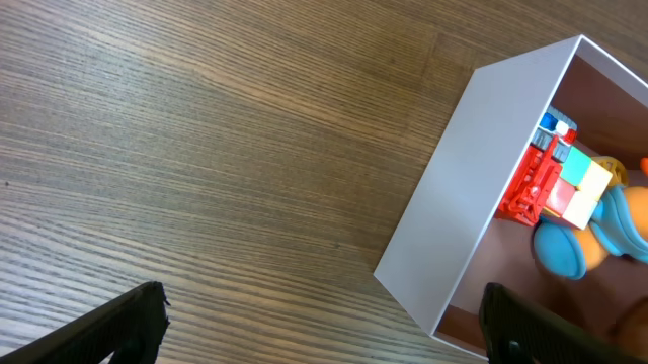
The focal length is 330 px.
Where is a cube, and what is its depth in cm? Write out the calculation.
Position in the image: (592, 186)
Edges: (587, 194), (603, 167)
Apparent span = √((603 − 587)² + (194 − 167)²) = 31 px
Real span ≈ 2.3 cm
Distance = focal length × real span ÷ apparent span = 330 × 2.3 ÷ 31 = 24.5 cm
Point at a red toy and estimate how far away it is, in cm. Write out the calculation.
Position in the image: (537, 175)
Edges: (515, 220), (554, 136)
Apparent span = √((554 − 515)² + (220 − 136)²) = 93 px
Real span ≈ 5.8 cm
Distance = focal length × real span ÷ apparent span = 330 × 5.8 ÷ 93 = 20.6 cm
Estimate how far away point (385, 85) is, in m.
0.255
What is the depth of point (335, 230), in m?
0.261
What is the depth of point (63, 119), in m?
0.213
